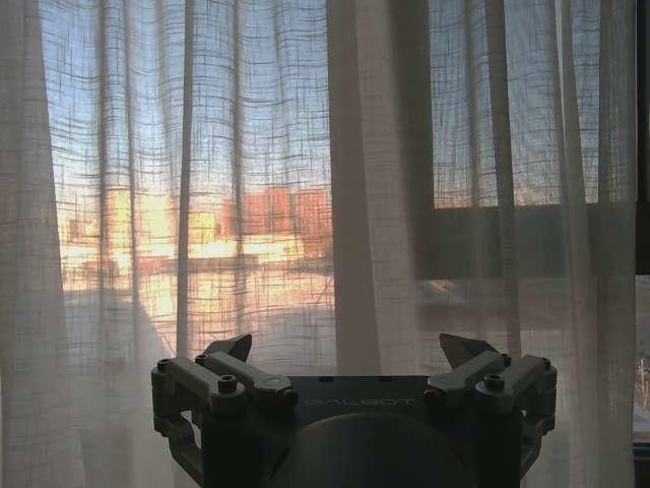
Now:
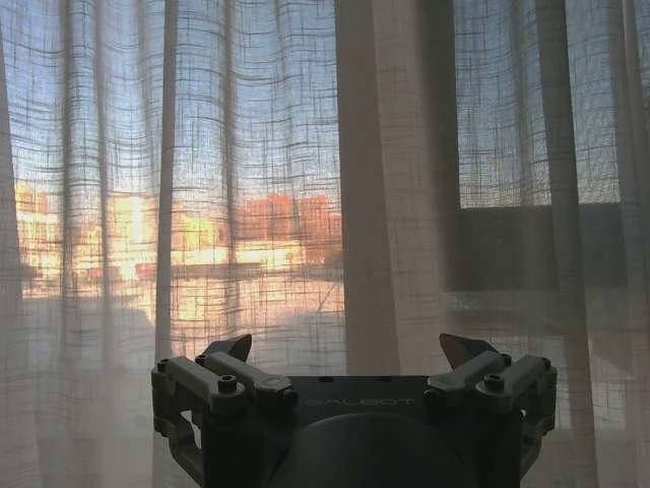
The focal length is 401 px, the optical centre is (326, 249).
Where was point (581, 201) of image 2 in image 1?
[521, 205]
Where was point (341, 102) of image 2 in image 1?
[332, 122]
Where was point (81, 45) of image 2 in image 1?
[115, 74]
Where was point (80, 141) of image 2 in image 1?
[114, 154]
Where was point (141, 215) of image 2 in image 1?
[162, 213]
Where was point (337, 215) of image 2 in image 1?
[328, 214]
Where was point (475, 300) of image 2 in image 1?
[437, 284]
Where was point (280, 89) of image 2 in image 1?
[280, 110]
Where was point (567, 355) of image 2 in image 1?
[506, 326]
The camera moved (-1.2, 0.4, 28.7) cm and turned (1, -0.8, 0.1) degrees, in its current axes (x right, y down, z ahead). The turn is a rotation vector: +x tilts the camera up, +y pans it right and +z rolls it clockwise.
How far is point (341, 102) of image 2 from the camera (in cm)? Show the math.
Same point in image 1: (332, 122)
Lens distortion: small
Corrected for the turn = (332, 122) rotated by (-1, 0.8, -0.1) degrees = (337, 130)
Disparity in y = 130 - 102 = 28 px
Pixels from centre = 130 - 249 = -119 px
Depth = (focal length × move down - pixels from centre × move ahead) / disparity = (401 × 0.4 - (-119) × 28.7) / 28 = (160.4 - (-3415.3)) / 28 = 3575.7 / 28 = 127.7 cm
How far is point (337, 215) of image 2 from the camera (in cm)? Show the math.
Same point in image 1: (328, 214)
Lens distortion: small
Corrected for the turn = (328, 214) rotated by (-1, 0.8, -0.1) degrees = (334, 221)
Disparity in y = 221 - 215 = 6 px, too small to triangulate
Depth by eye ≈ 127.0 cm
